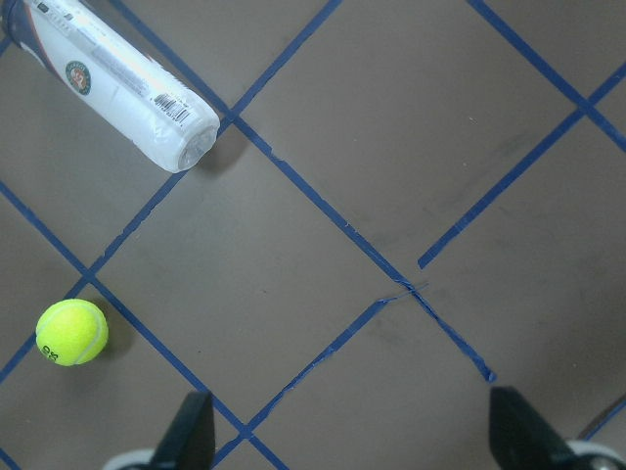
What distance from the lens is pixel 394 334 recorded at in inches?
18.56

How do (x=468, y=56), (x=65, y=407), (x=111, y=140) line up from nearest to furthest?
(x=468, y=56) → (x=111, y=140) → (x=65, y=407)

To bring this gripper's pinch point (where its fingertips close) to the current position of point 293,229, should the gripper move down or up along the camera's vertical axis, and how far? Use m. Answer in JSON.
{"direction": "up", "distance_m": 0.065}

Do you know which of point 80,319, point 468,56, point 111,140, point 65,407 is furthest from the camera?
point 65,407

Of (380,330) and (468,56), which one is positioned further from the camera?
(380,330)

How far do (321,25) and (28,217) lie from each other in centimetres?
38.4

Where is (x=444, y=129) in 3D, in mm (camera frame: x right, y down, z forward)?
(127, -104, 442)

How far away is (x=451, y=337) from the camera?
464 millimetres

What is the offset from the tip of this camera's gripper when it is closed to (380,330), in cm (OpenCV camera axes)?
(5.7, 4.0, 31.3)

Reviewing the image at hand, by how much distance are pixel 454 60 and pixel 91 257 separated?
434mm

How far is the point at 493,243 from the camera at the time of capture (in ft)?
1.47

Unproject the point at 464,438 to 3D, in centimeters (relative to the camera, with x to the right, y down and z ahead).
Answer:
(15.6, 21.1, 47.4)

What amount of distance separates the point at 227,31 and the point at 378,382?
393 mm

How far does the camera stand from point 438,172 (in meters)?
0.45

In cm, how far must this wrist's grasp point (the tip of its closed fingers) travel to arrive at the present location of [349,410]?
35.3

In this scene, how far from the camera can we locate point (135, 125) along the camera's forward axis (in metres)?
0.42

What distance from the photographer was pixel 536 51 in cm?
42.3

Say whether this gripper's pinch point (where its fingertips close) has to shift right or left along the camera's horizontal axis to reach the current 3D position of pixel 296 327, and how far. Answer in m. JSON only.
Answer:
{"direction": "left", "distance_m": 0.031}

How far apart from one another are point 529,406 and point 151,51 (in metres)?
0.48

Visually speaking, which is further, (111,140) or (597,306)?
(111,140)

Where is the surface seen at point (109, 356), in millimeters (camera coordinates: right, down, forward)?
(-234, 137, 518)

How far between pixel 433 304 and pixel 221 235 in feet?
0.76

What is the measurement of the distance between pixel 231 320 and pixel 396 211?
211 mm

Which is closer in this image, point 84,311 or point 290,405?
point 84,311

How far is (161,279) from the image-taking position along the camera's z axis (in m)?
0.50

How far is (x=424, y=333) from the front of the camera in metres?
0.47

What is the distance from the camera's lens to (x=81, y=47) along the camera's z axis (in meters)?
0.41
